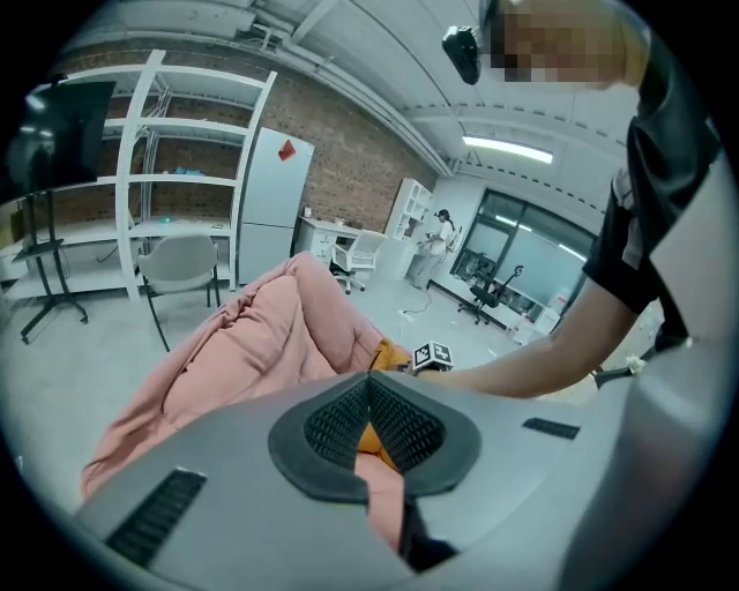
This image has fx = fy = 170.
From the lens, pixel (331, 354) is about 0.52 meters away.
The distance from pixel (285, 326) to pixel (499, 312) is 3.84 meters.
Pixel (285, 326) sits 0.31 meters from the camera.
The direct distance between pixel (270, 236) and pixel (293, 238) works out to 0.73 meters.
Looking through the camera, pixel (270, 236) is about 1.53 meters away.
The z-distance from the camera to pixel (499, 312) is 2.93 meters.
